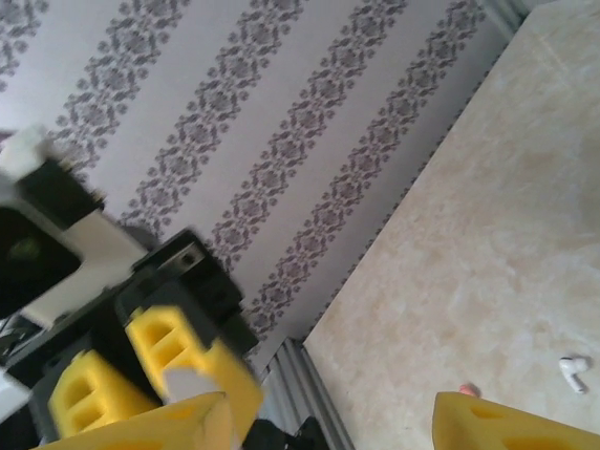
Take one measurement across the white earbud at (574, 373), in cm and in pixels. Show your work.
True size ≈ 2.9 cm
Edge pixels: (574, 357), (574, 390)
Size in the image = 390 - 357 = 33 px
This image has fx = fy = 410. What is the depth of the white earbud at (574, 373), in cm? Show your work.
Depth = focal length × true size / size in the image = 410 × 2.9 / 33 = 36.0 cm
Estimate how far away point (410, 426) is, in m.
0.481
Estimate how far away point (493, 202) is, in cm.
54.7
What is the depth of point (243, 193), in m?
0.704
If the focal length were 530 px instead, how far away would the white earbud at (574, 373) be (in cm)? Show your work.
Depth = focal length × true size / size in the image = 530 × 2.9 / 33 = 46.6 cm
